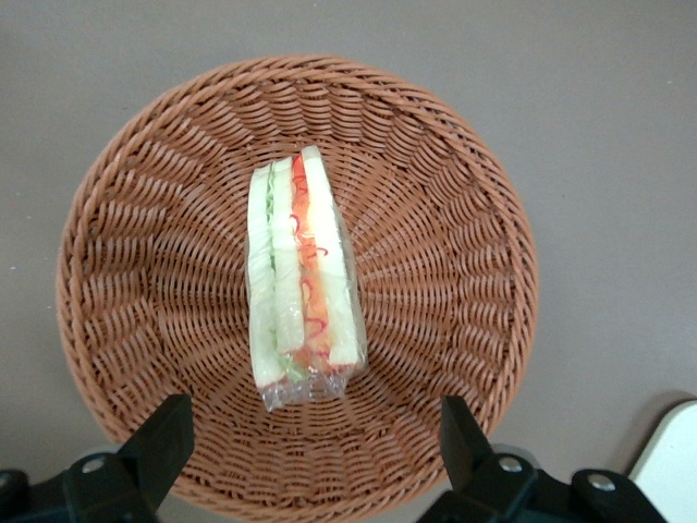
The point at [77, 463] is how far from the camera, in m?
Around 0.105 metres
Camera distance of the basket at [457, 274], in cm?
Around 30.1 centimetres
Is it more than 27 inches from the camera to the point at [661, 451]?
Nope
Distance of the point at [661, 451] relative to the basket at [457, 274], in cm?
Around 22.3 centimetres
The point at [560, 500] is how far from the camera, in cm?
Around 9.8 centimetres
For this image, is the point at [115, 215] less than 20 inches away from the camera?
Yep
